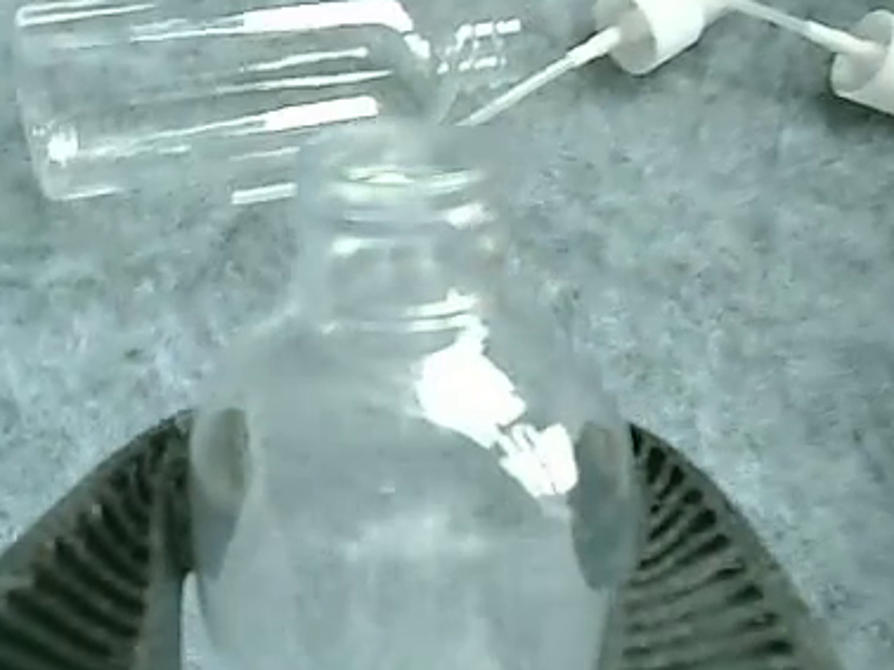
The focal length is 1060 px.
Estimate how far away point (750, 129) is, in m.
0.279
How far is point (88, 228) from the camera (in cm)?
24.8
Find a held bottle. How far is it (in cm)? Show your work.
Position in the image: (407, 616)
Endpoints: (192, 464), (632, 464)
Size in pixels = 632 - 192 = 440 px
Physical size: about 4.6 cm
Distance = focal length * physical size / size in pixels = 1060 * 4.6 / 440 = 11.1 cm
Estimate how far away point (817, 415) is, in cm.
26.0
